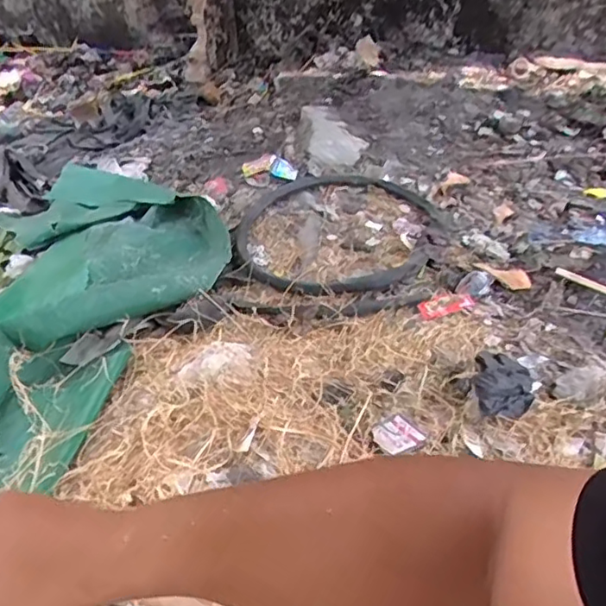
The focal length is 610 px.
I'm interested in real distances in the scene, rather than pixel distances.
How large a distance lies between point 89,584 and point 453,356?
3.081ft

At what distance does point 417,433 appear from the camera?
1.00 metres

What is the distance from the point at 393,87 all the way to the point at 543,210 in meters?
1.03

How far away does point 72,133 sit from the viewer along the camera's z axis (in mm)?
2322

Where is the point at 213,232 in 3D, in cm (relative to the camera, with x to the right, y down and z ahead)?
(-23.0, -18.1, 156.6)

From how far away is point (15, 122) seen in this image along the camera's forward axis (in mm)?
2535

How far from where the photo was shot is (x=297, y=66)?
8.726 feet

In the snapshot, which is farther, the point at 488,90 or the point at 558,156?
the point at 488,90

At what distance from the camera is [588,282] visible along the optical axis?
1353mm

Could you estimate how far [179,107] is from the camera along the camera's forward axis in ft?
8.25

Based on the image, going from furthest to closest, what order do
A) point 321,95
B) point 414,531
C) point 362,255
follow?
point 321,95 → point 362,255 → point 414,531

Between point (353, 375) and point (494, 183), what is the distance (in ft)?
3.43

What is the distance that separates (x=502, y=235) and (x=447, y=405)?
0.69 meters

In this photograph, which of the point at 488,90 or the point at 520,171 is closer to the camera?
the point at 520,171

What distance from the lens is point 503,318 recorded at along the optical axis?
1.30 metres

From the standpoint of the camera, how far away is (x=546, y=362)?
117.9 cm

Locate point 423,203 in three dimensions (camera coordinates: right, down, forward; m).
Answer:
(0.341, -0.282, 1.722)

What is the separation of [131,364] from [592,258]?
3.570ft

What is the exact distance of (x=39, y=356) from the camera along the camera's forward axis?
114.6cm

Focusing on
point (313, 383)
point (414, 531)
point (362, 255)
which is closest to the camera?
point (414, 531)

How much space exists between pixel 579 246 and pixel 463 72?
1.39m

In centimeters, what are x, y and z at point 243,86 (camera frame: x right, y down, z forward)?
(-26.5, -96.9, 272.7)

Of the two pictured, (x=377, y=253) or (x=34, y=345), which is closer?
(x=34, y=345)
